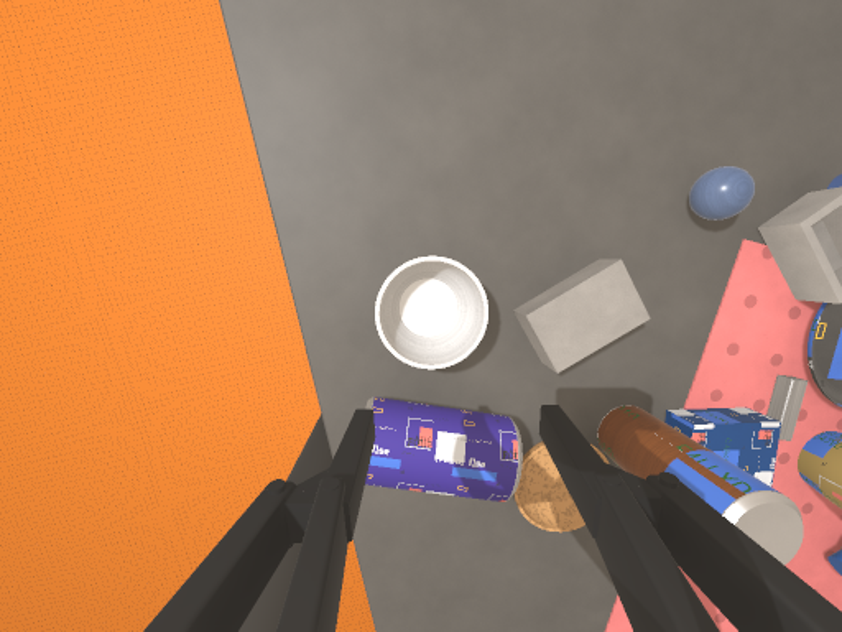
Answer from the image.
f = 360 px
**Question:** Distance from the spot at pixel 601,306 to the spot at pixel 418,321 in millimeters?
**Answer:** 145 mm

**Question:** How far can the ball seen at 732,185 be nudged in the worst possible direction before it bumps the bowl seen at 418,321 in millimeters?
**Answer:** 188 mm

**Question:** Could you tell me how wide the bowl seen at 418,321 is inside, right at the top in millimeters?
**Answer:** 79 mm

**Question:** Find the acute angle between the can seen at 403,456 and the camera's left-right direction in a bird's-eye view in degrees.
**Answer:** 10 degrees

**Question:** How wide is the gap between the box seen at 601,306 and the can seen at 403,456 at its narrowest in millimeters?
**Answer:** 52 mm

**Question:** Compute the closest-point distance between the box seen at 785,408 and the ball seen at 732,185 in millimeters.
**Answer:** 161 mm

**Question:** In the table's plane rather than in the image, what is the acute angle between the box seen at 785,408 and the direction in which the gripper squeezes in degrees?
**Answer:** 81 degrees

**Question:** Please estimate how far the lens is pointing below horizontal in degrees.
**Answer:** 81 degrees

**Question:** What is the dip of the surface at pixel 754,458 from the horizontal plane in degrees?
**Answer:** 0 degrees

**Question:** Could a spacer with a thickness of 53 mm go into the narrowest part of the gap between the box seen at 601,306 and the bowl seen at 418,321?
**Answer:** Nope

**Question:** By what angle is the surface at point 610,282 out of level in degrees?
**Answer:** 0 degrees

